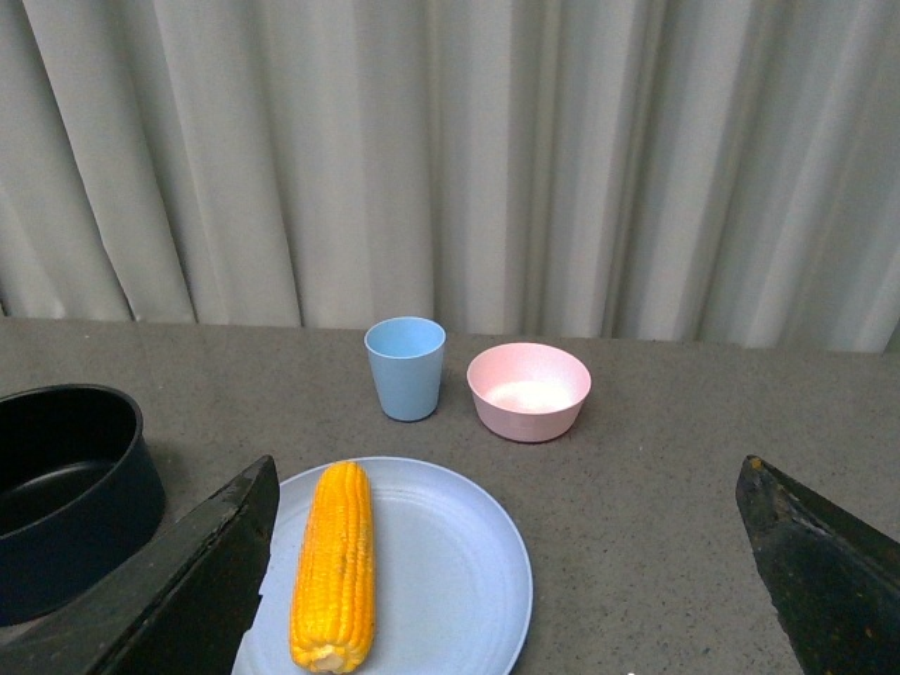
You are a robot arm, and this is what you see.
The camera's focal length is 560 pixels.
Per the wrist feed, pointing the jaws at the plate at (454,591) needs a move down.
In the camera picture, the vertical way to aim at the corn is down.
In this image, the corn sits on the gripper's left.
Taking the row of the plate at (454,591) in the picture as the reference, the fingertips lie above it.
